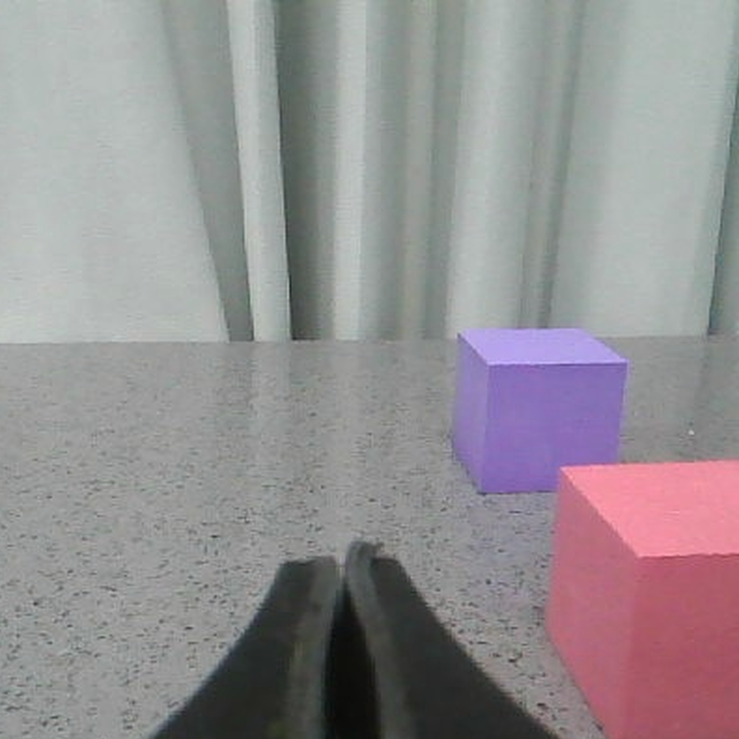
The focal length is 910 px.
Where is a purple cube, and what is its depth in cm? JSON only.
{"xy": [536, 411], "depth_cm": 39.2}
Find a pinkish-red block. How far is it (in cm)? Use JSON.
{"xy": [698, 605], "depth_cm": 23.4}
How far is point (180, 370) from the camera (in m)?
0.580
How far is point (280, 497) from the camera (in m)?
0.399
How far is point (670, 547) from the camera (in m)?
0.232
